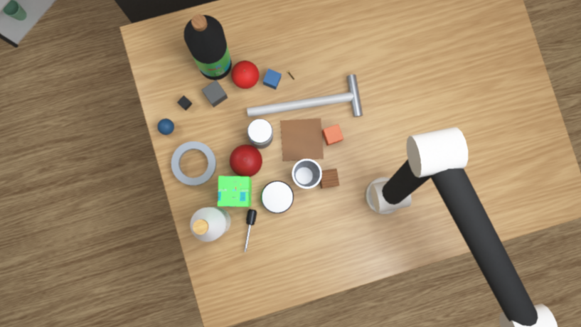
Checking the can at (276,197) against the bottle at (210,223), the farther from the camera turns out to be the can.
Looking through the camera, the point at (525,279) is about 2.1 metres away.
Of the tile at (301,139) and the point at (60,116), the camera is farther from the point at (60,116).
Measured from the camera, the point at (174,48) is 1.3 metres away.
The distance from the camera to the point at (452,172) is 0.8 metres.
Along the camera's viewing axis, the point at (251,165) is 1.2 metres out.
